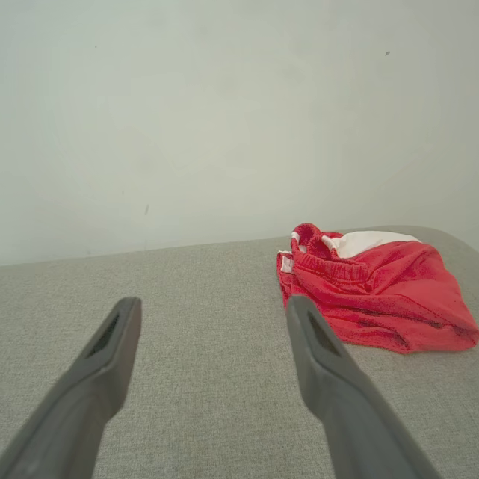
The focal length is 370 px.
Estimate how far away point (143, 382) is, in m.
0.279
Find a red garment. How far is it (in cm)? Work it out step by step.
Pixel: (384, 292)
Opposite edges: (278, 276), (465, 306)
Size in pixels = sqrt((465 - 278)**2 + (306 - 276)**2) = 189 px
Physical size ~ 16.2 cm
Distance = focal length * physical size / size in pixels = 370 * 16.2 / 189 = 31.7 cm
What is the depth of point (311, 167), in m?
0.581
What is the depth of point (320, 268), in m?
0.319
